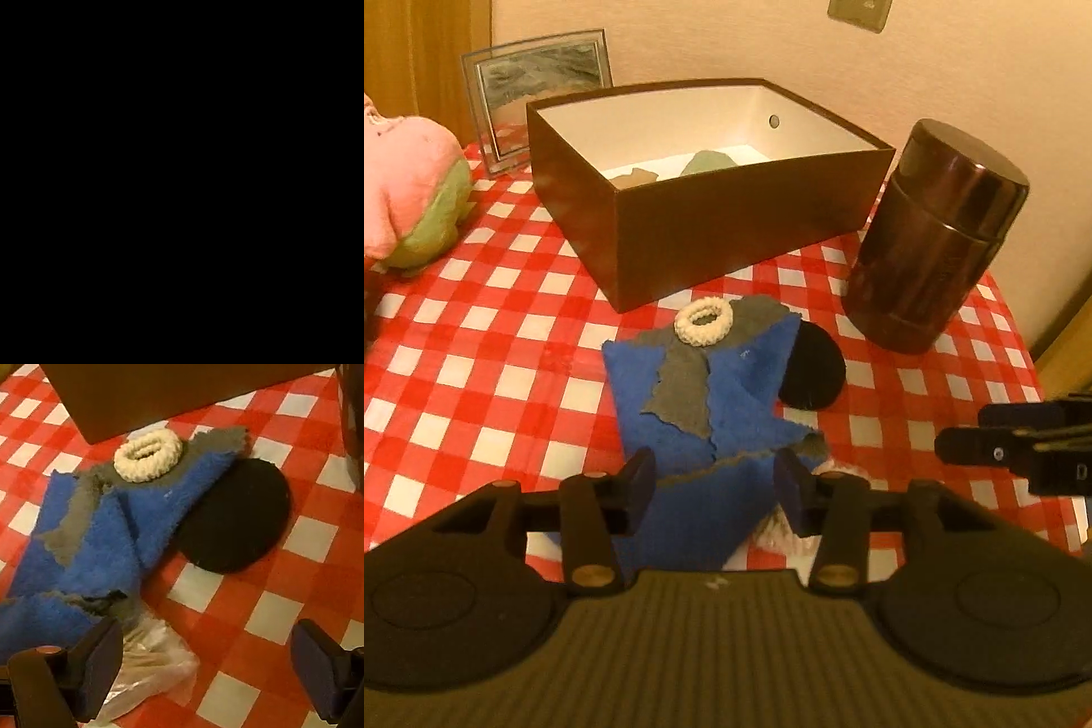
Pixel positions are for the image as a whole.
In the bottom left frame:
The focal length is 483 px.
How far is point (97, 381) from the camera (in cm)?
35.1
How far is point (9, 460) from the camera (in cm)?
42.2
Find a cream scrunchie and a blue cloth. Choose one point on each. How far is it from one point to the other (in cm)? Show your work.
Cream scrunchie: pixel (149, 455), depth: about 36.5 cm
Blue cloth: pixel (91, 545), depth: about 30.2 cm
Gap across the image: about 7.1 cm
Depth gap = 36.5 - 30.2 = 6.3 cm
Total distance = sqrt(gap across the image^2 + depth gap^2) = sqrt(7.1^2 + 6.3^2) = 9.5 cm
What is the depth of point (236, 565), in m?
0.288
